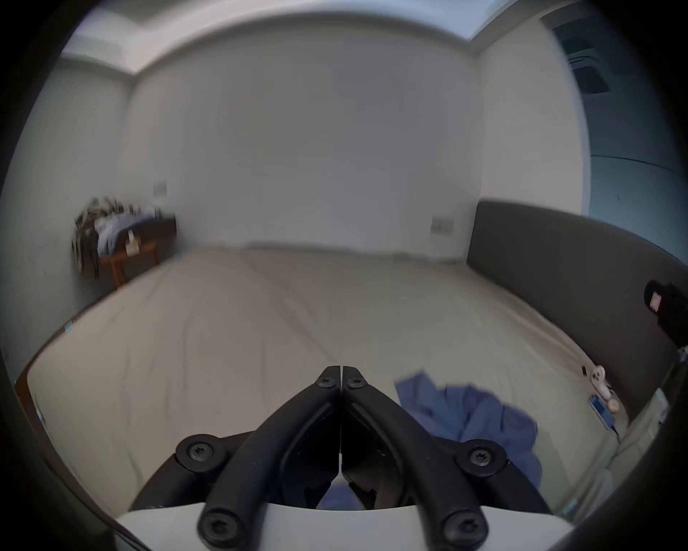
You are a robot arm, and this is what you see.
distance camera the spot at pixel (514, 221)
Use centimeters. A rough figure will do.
86 cm
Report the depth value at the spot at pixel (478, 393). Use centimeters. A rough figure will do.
35 cm
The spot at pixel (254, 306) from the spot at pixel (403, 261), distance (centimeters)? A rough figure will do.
92 cm
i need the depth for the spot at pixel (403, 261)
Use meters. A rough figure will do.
1.24 m
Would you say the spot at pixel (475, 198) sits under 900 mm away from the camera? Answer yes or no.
No
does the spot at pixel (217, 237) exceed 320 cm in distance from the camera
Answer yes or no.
No
